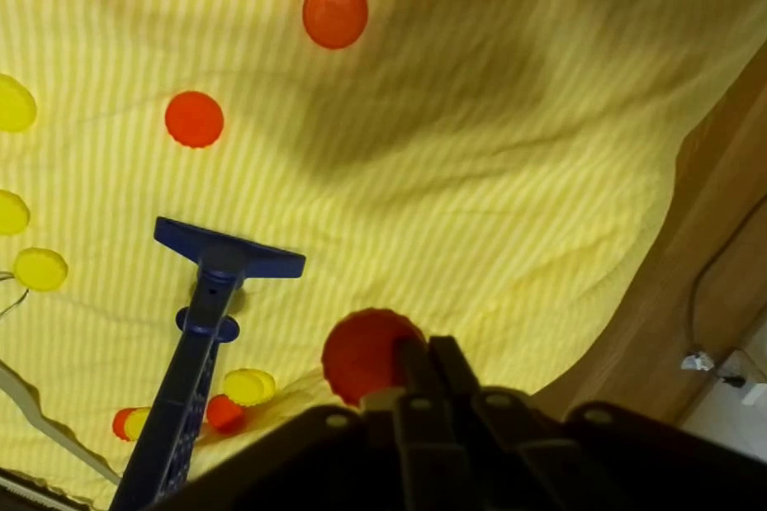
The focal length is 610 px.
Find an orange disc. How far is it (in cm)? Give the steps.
Location: (194, 110)
Edge pixels: (165, 119), (223, 119)
Apparent size = 223 − 165 = 58 px
True size ≈ 3.2 cm
Distance from the camera = focal length × true size / apparent size = 610 × 3.2 / 58 = 33.7 cm
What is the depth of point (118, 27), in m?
0.307
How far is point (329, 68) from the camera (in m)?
0.321
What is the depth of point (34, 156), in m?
0.351
